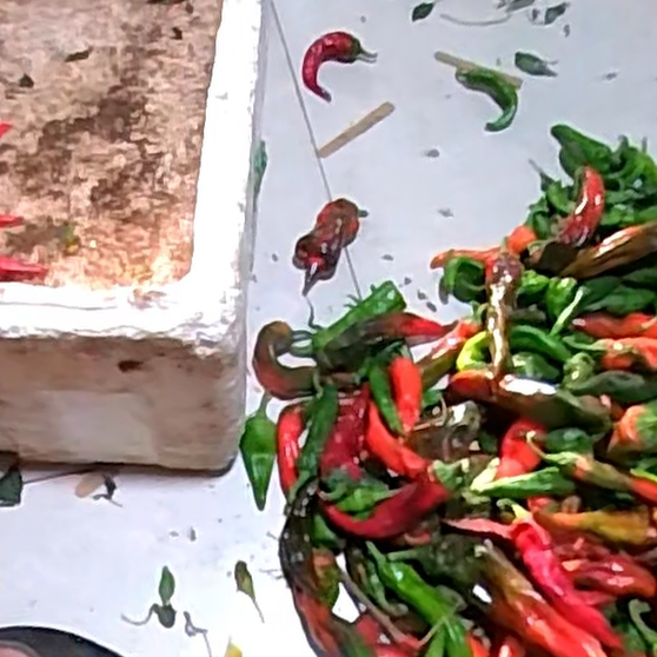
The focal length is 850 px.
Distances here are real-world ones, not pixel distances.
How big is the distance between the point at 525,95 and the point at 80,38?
45.9 centimetres

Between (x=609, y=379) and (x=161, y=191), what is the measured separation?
406 millimetres

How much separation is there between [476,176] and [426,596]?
0.421m

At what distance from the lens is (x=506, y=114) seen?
875 mm

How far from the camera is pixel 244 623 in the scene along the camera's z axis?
0.615 metres

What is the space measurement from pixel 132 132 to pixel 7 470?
333 mm

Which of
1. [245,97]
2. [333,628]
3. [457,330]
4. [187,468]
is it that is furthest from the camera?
[457,330]

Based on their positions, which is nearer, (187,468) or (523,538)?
(523,538)

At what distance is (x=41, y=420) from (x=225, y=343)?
173mm

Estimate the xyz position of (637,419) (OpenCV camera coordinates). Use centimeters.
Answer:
(20.9, 6.2, 59.7)

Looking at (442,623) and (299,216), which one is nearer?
(442,623)

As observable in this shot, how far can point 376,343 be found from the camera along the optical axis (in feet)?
2.220

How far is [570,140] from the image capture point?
0.854 metres

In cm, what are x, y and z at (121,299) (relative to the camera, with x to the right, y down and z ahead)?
(-11.1, -1.6, 44.9)

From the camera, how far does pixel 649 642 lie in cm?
57.1

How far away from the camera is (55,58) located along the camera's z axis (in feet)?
2.664

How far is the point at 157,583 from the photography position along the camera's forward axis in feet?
2.036

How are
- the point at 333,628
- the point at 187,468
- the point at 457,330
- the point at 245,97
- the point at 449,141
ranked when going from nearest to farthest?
the point at 245,97, the point at 333,628, the point at 187,468, the point at 457,330, the point at 449,141

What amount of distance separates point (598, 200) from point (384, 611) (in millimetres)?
395

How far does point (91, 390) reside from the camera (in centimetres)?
50.4

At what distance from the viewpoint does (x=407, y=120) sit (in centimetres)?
86.1

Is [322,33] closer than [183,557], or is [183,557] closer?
[183,557]

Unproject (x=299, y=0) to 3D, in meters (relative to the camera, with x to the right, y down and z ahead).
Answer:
(-0.031, -0.346, 0.886)
